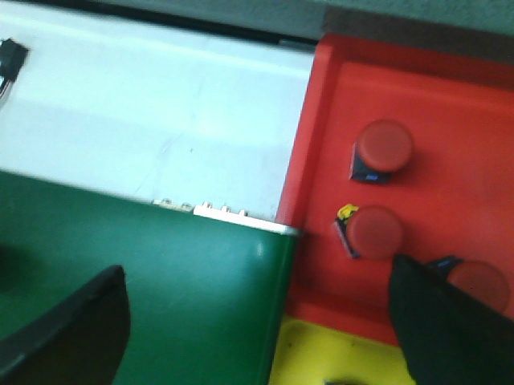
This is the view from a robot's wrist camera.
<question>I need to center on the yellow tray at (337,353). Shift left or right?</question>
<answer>right</answer>
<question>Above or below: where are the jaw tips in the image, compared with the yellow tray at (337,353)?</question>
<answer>above</answer>
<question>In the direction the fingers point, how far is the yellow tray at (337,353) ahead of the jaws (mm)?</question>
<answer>159 mm</answer>
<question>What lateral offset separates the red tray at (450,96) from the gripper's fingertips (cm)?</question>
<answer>16.6 cm right</answer>
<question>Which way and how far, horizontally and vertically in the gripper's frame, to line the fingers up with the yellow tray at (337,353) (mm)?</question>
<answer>64 mm right, then 174 mm down</answer>
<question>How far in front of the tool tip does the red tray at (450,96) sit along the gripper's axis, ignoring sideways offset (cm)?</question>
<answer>25.7 cm</answer>
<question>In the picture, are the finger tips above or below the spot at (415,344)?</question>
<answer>above</answer>
